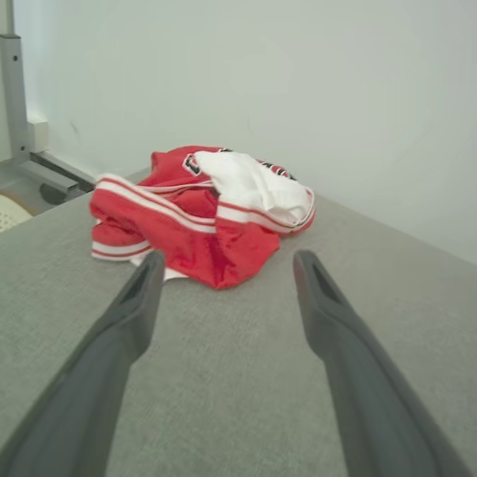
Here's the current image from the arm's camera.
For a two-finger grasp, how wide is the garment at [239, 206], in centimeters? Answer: 18.4 cm
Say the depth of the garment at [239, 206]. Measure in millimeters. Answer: 277 mm
